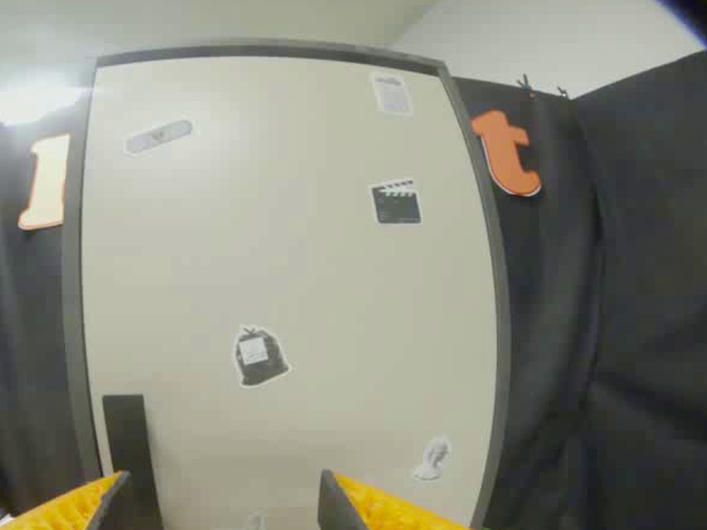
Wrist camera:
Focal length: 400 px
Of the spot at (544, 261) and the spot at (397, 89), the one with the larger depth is the spot at (544, 261).
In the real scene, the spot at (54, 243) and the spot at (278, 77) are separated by 77.6 cm, point to point.
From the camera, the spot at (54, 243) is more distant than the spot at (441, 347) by 42.4 cm.
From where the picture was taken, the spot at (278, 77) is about 31.8 cm away.
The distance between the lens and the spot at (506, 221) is 104.2 cm.
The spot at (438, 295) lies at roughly 32.8 cm from the camera.
